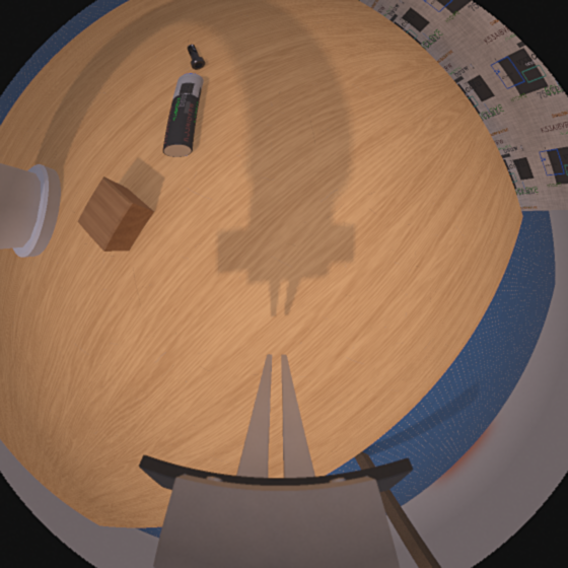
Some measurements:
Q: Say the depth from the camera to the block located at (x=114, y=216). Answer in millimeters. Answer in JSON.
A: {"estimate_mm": 89}
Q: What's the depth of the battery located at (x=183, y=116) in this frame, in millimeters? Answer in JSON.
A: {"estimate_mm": 97}
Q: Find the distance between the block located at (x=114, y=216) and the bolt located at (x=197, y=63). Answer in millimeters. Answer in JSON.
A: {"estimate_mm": 152}
